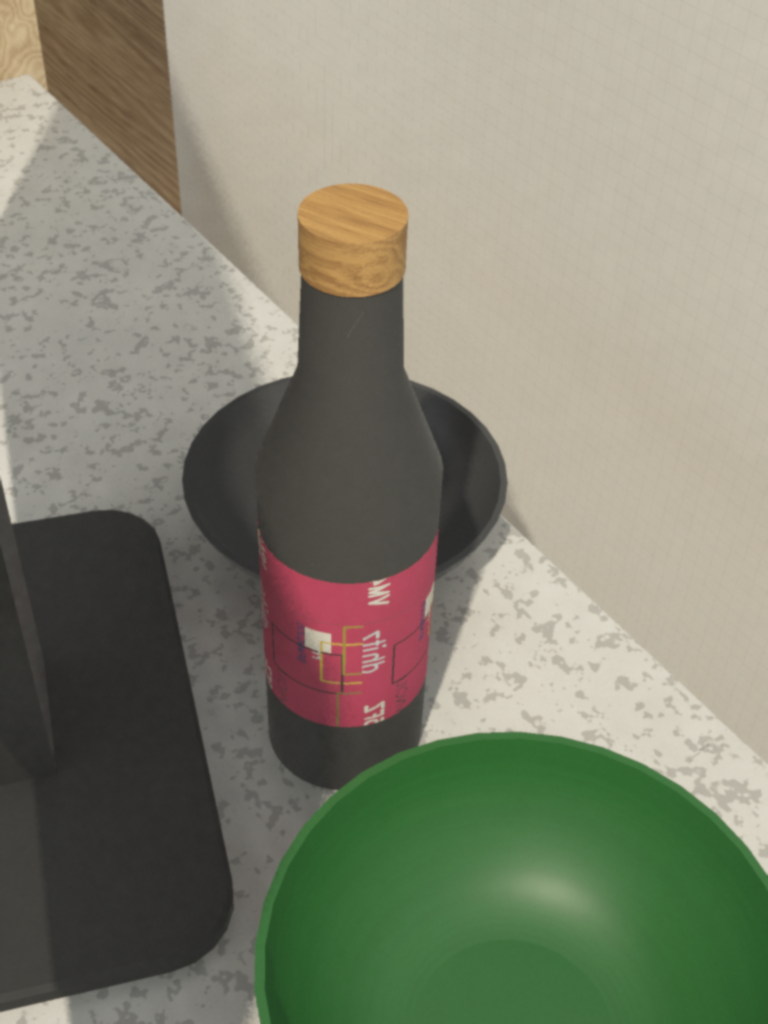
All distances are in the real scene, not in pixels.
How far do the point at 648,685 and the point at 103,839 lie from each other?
0.222 metres

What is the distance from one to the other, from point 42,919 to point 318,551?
0.161 meters

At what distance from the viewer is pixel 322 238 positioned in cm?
35.3

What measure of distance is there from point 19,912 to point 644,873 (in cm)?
21.2

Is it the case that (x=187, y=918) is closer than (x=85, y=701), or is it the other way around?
(x=187, y=918)

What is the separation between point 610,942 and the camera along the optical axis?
1.493 feet

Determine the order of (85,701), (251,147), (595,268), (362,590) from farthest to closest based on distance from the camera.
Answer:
(251,147)
(595,268)
(85,701)
(362,590)

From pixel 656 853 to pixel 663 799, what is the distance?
2.1 centimetres

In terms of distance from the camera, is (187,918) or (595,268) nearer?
(187,918)

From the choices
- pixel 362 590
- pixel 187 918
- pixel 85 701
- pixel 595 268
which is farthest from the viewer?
pixel 595 268

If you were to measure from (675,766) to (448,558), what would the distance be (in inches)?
4.97

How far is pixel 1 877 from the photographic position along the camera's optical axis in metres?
0.462

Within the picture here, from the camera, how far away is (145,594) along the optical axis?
0.557 meters

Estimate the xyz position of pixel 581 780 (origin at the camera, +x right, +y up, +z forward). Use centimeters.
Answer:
(6.8, -9.2, 45.9)

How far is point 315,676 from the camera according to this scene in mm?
458

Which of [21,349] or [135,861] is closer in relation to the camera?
[135,861]

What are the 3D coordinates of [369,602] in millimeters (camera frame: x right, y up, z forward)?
(-5, -29, 430)

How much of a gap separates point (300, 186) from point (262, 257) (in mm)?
101

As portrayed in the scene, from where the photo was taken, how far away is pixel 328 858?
17.27 inches

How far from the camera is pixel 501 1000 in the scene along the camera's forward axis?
1.451 ft

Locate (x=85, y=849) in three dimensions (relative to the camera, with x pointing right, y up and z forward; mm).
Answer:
(-105, -119, 471)

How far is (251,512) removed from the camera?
596mm

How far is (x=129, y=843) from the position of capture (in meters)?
0.473
